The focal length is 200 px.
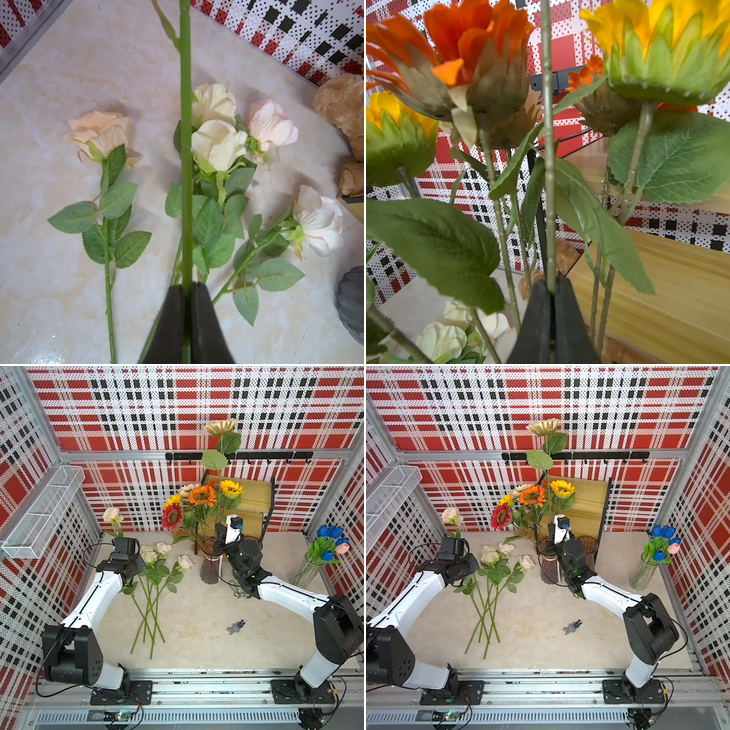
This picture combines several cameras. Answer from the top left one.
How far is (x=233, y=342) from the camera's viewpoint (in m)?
0.263

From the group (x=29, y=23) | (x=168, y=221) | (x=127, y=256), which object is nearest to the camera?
(x=127, y=256)

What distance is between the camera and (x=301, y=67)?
403mm

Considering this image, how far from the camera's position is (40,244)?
0.785 feet

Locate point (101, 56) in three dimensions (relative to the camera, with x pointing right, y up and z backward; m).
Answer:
(-0.119, 0.173, -0.301)

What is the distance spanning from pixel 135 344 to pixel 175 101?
12.00 inches

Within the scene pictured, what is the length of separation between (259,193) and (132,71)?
0.259m

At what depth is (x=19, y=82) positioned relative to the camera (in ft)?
0.883

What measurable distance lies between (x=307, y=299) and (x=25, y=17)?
0.594 metres

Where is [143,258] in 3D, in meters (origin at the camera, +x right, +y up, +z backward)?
(-0.048, -0.090, -0.260)

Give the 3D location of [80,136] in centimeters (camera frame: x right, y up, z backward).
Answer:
(-11.0, 4.7, -22.3)

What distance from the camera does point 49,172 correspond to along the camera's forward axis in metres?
0.256

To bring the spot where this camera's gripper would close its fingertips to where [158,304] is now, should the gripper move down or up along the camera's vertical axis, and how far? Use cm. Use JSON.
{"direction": "down", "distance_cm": 9.1}

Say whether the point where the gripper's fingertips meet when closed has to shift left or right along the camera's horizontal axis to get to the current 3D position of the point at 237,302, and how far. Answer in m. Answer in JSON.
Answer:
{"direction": "right", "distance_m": 0.073}

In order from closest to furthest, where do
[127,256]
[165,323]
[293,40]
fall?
[165,323] → [127,256] → [293,40]

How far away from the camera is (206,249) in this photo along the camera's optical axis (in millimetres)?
255

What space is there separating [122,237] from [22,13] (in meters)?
0.364

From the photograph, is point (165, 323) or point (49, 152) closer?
point (165, 323)

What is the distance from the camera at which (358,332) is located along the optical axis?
0.274 m

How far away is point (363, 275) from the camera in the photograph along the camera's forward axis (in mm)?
284

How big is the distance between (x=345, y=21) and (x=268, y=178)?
10.30 inches

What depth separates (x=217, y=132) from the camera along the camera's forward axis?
23.8cm

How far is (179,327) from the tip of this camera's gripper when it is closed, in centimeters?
2.6

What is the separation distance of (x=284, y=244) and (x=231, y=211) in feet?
0.328

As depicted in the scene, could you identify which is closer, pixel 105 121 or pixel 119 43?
pixel 105 121

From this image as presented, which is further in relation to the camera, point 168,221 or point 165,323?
point 168,221

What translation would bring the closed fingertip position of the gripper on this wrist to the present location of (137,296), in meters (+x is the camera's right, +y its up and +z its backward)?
(-0.056, -0.080, -0.154)
